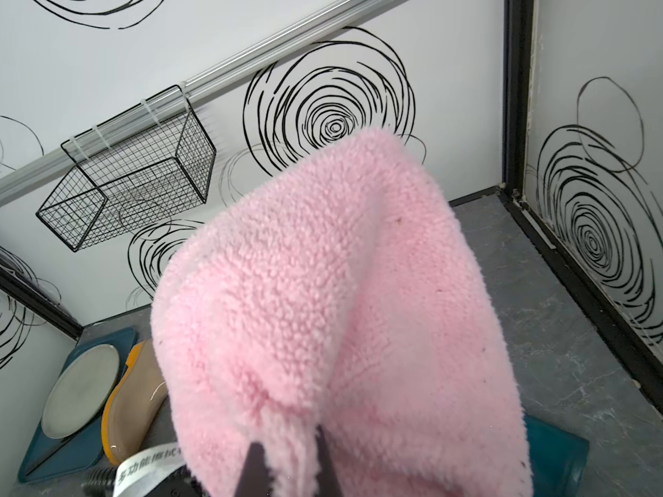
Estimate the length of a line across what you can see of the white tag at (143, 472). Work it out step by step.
True span: about 2.8 cm
Edge pixels: (132, 455), (154, 488)
Span in pixels = sqrt((154 - 132)^2 + (488 - 455)^2) = 40 px
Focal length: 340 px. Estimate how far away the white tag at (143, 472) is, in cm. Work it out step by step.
Depth = focal length * true span / span in pixels = 340 * 2.8 / 40 = 23.8 cm
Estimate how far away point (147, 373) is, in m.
0.697
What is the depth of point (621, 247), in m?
0.479
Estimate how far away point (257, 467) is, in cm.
6.9
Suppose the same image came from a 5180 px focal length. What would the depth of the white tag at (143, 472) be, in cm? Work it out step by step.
Depth = focal length * true span / span in pixels = 5180 * 2.8 / 40 = 362.6 cm
